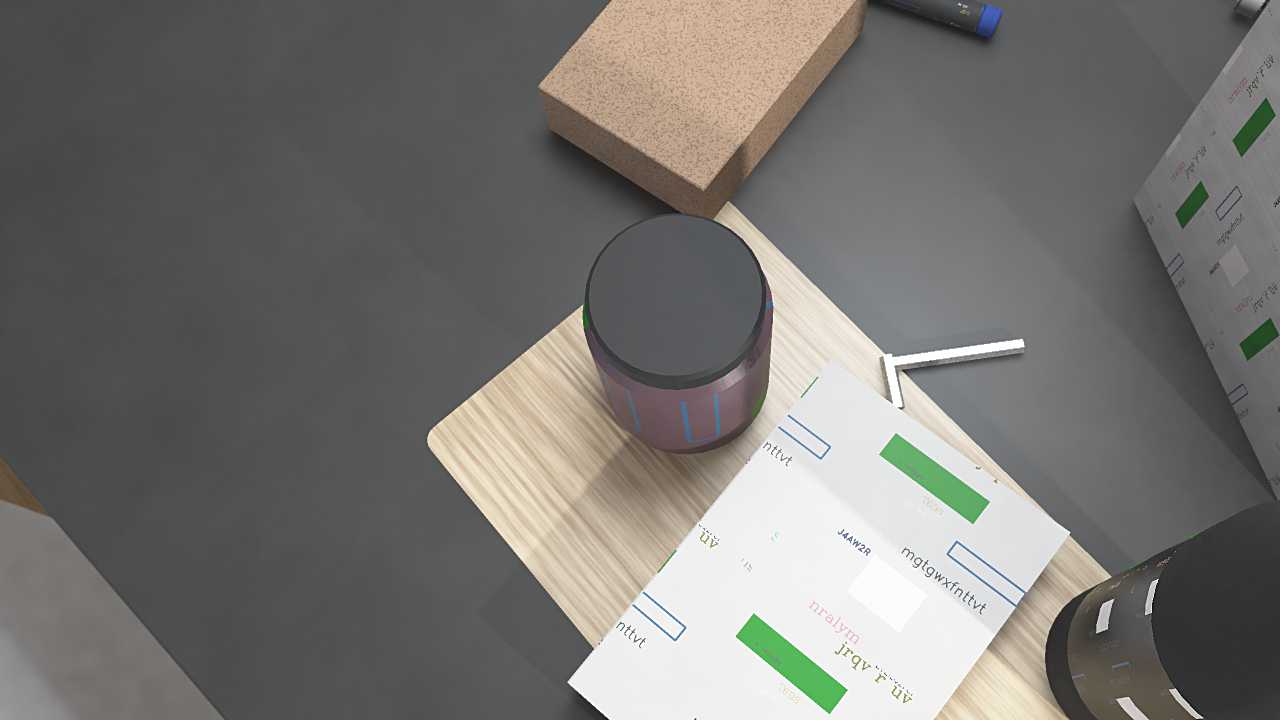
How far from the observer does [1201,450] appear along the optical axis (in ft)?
1.860

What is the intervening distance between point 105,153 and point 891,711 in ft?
1.736

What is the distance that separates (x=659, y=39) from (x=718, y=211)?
9.6 centimetres

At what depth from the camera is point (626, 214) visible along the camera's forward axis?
63.5 cm

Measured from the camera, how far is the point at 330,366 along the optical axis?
62.0cm

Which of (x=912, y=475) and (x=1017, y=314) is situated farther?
(x=1017, y=314)

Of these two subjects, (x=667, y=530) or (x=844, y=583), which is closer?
(x=844, y=583)

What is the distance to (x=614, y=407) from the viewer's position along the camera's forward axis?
0.567m

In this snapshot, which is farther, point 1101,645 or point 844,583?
point 844,583

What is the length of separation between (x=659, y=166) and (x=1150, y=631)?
12.64 inches

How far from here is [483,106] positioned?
66.5cm

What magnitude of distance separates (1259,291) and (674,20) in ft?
1.034

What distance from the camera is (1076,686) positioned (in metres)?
0.497

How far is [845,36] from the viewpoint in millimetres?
638

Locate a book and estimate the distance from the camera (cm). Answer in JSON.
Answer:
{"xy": [828, 577], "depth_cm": 52.8}

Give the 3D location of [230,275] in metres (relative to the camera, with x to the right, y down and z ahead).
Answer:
(-0.226, -0.047, 0.643)

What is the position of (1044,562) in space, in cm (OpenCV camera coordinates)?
(18.2, 9.1, 52.2)

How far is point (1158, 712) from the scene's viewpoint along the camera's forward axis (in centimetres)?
42.1
